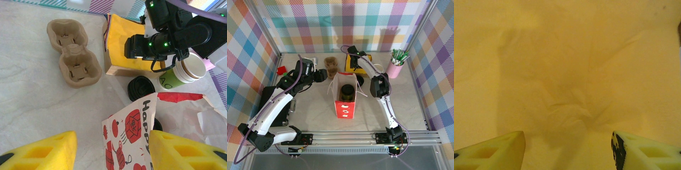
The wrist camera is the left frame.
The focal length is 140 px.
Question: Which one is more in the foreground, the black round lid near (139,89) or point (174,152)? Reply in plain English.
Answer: Going with point (174,152).

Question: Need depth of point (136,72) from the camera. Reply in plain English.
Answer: It's about 0.459m away.

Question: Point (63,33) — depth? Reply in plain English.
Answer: About 0.428m from the camera.

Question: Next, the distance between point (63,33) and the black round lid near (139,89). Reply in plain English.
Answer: Somewhere around 0.296m.

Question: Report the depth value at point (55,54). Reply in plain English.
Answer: It's about 0.425m away.

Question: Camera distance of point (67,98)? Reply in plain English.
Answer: Depth: 0.389m.

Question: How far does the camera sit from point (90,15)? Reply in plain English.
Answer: Approximately 0.535m.

